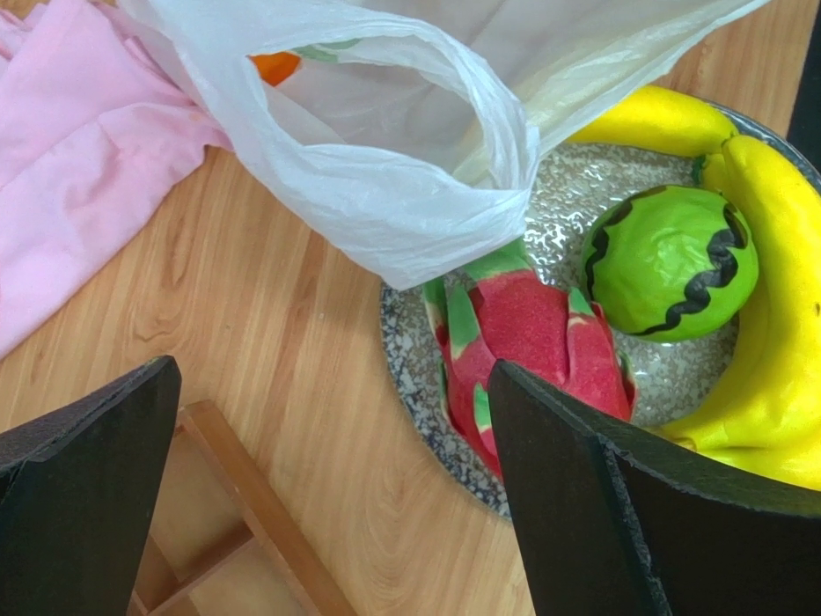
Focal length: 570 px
Of the bag at pixel (443, 54) and the yellow banana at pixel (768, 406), which would the gripper's fingertips have to travel farther to reach?
(A) the yellow banana
(B) the bag
Answer: A
Which is the closer of the dragon fruit at pixel (529, 324) and the green round fruit at pixel (670, 256) to the gripper's fingertips?
(A) the green round fruit
(B) the dragon fruit
Answer: B
